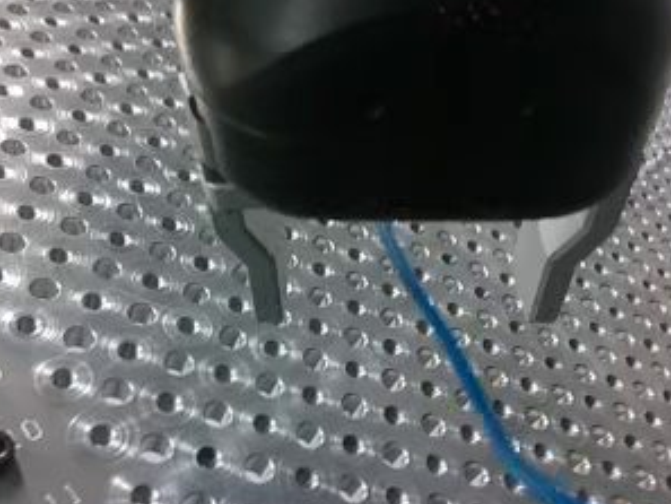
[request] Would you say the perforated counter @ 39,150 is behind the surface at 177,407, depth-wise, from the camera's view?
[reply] Yes.
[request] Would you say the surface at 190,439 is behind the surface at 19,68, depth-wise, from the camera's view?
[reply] No.
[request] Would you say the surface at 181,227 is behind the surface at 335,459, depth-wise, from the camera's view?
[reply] Yes.
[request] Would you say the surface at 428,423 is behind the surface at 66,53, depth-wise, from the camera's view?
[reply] No.
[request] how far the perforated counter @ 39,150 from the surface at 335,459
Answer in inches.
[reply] 5.8 inches.
